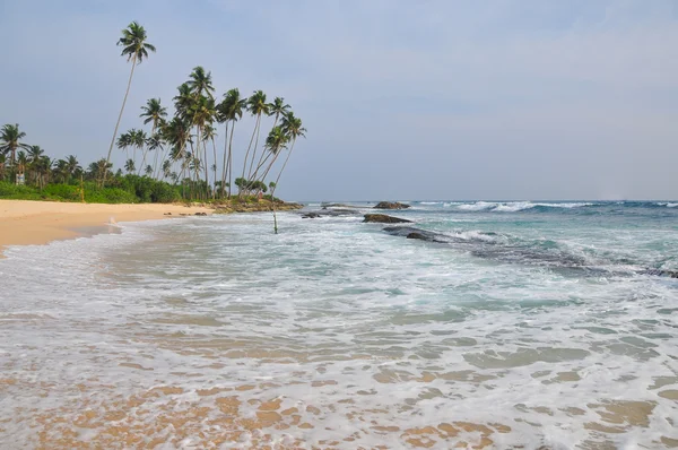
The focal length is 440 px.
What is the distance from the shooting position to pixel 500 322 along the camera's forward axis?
17.1 feet

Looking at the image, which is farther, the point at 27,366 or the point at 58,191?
the point at 58,191

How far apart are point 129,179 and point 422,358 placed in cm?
5835

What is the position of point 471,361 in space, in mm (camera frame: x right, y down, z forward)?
(1180, 1210, 3871)

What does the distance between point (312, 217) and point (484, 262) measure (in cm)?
2940

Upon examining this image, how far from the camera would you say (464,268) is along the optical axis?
9.66 m

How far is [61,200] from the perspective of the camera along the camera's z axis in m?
39.9

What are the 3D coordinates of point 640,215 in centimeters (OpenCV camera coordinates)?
(2564, -82, 3709)

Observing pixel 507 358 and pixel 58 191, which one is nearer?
pixel 507 358

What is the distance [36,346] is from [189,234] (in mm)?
15404

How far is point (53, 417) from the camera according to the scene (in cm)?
249

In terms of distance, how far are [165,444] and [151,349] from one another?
1777 millimetres

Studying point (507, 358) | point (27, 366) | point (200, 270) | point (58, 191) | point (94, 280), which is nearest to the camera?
point (27, 366)

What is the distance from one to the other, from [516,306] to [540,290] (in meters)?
1.48

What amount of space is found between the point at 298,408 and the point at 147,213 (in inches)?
1522

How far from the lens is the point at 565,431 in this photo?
261cm

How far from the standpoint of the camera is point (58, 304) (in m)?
5.46

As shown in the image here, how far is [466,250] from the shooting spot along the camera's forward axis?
522 inches

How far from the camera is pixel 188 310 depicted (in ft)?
18.0

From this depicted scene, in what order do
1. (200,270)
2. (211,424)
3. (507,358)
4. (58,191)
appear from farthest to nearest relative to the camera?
(58,191)
(200,270)
(507,358)
(211,424)

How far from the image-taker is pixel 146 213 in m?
37.6

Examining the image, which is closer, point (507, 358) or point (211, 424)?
point (211, 424)

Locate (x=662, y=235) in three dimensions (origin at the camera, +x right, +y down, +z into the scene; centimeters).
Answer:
(1354, 45, 1822)
